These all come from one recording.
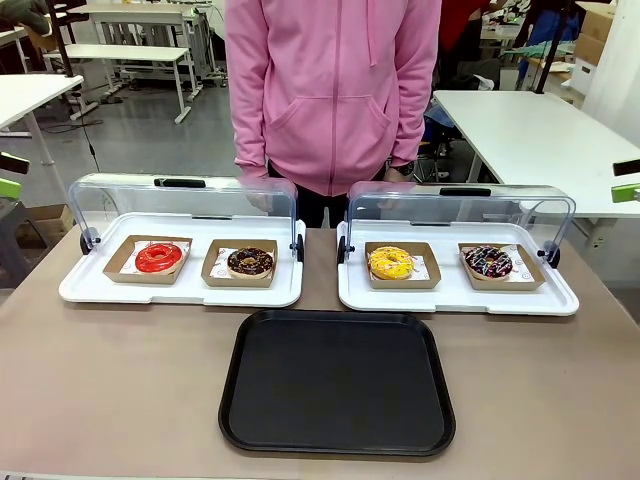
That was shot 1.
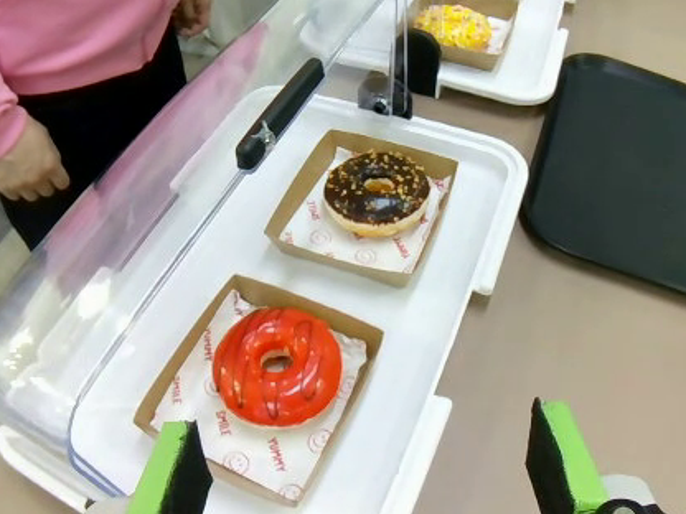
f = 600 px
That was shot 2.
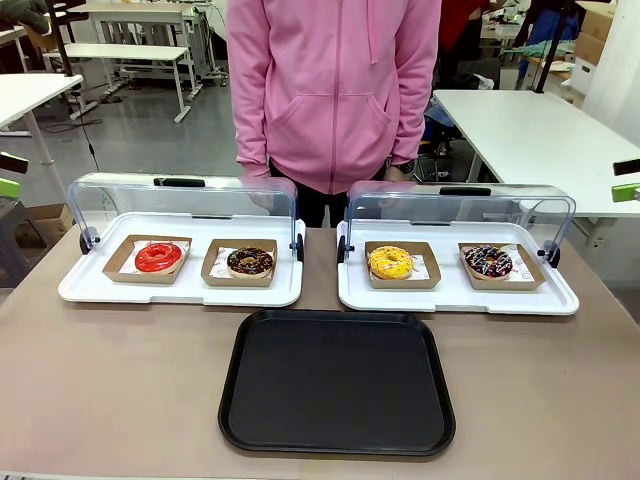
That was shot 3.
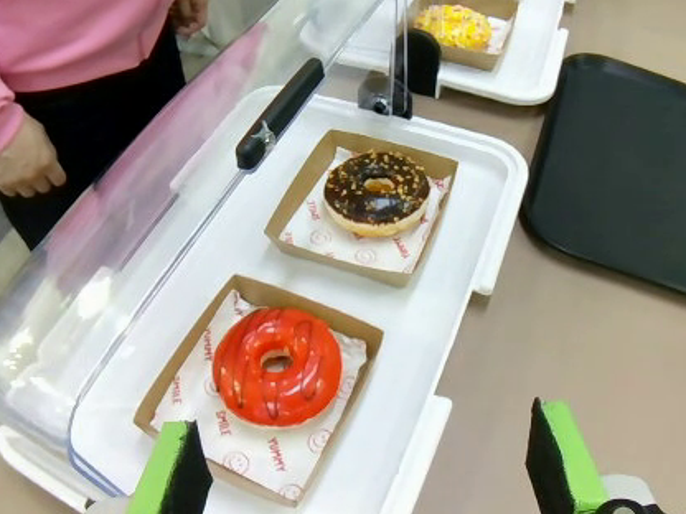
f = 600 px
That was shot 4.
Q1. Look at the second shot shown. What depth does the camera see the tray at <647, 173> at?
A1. 579 mm

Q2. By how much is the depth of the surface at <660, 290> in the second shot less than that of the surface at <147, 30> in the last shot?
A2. 239 mm

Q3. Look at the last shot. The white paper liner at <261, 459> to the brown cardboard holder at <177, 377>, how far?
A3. 87 mm

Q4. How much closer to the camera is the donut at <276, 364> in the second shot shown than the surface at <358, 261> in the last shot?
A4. 80 mm

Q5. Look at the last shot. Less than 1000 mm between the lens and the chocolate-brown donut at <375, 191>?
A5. yes

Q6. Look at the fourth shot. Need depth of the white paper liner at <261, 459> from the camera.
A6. 404 mm

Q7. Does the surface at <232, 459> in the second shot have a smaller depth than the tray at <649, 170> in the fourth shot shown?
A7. yes

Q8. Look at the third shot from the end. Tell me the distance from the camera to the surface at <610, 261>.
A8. 512 mm

